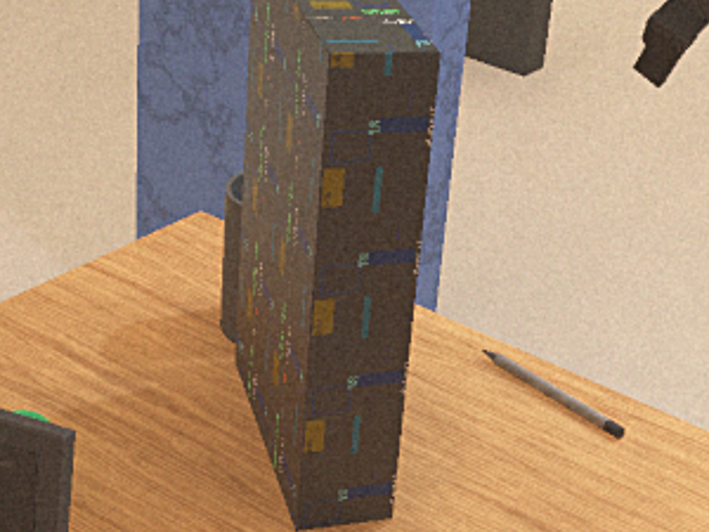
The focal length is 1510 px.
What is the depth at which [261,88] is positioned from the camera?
865 mm

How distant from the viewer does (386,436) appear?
32.81 inches

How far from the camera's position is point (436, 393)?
0.979 metres

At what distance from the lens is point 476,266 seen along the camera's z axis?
2752 millimetres
